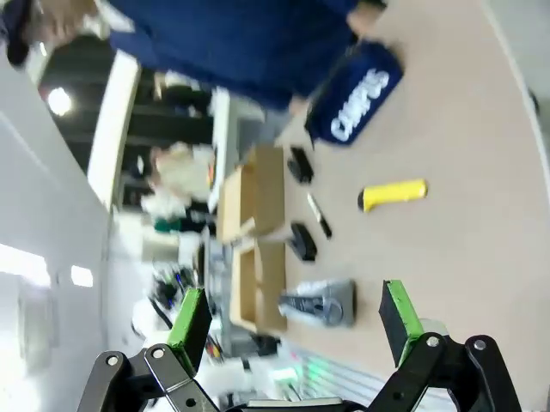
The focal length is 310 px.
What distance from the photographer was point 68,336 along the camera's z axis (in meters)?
3.43

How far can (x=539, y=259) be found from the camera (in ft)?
0.73

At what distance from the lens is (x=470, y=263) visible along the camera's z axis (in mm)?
305

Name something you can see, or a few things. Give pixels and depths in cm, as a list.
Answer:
- knife (393, 194): 43.9 cm

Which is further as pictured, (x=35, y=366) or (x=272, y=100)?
(x=35, y=366)

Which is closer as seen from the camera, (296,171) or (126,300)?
(296,171)

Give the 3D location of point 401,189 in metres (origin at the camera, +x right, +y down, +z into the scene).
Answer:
(0.180, -0.033, 0.421)

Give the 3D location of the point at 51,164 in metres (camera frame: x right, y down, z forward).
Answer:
(-2.734, -0.585, 3.101)

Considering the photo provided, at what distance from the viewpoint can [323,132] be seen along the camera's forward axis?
556 mm

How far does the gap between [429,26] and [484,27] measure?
0.349ft

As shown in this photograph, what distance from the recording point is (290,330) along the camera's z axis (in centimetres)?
78.5

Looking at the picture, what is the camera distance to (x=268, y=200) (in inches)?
34.17

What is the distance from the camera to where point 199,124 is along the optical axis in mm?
6172

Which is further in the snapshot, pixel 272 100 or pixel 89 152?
pixel 89 152

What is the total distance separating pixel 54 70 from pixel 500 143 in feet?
20.67

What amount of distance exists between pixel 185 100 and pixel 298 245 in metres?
4.09

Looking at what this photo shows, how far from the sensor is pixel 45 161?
2952 mm

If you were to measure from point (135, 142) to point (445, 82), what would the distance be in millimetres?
6291
